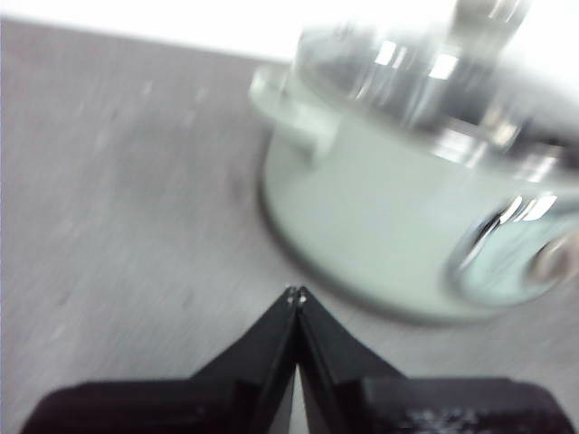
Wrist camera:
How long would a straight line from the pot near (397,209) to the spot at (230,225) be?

Around 15.4 centimetres

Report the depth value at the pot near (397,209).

Around 23.8 centimetres

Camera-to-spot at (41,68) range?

Around 49.7 centimetres

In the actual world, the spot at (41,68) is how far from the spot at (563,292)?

Around 61.0 centimetres

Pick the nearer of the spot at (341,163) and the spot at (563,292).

The spot at (341,163)

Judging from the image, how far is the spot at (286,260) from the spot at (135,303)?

Around 11.4 centimetres

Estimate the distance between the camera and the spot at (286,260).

Around 32.2 centimetres

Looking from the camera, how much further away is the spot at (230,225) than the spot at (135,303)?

Around 8.0 centimetres

